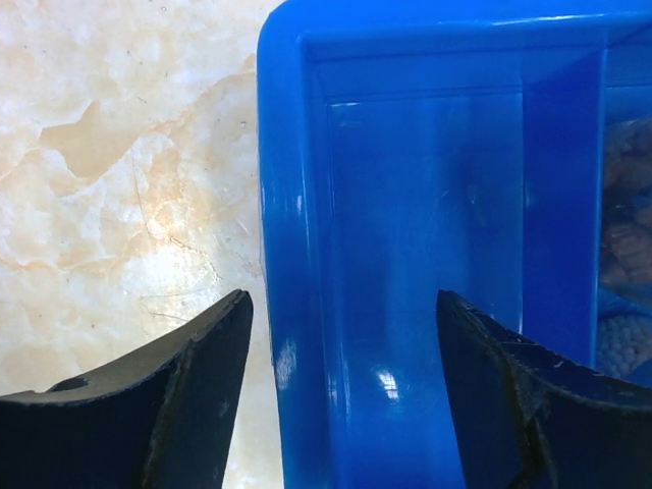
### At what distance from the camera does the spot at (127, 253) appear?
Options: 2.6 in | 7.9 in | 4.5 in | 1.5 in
7.9 in

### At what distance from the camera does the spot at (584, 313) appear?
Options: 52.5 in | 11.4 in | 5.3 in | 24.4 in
5.3 in

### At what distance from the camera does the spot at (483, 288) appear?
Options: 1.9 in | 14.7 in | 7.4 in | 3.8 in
7.4 in

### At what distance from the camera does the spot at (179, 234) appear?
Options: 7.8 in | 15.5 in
7.8 in

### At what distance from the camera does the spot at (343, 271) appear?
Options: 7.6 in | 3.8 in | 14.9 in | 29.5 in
7.6 in

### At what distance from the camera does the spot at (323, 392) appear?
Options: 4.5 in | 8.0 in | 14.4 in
4.5 in

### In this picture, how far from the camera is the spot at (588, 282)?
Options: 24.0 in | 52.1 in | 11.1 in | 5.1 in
5.1 in

